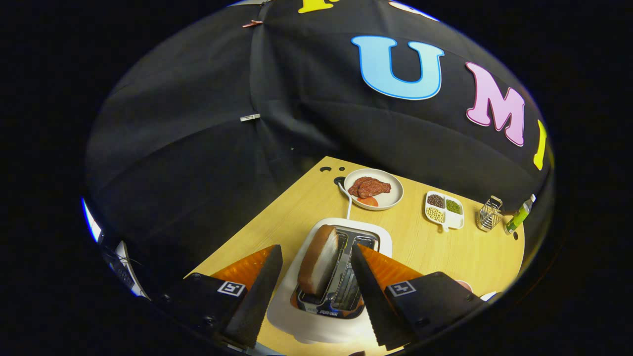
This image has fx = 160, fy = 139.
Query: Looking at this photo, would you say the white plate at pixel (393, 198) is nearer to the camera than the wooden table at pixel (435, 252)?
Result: Nope
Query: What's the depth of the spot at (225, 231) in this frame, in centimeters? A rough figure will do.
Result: 68
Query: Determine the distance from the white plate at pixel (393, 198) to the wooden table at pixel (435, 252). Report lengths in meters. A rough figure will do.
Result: 0.25
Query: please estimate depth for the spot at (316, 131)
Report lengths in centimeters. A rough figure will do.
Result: 71
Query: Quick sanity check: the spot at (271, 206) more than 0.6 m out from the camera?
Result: Nope
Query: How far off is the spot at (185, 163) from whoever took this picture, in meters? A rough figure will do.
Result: 0.45
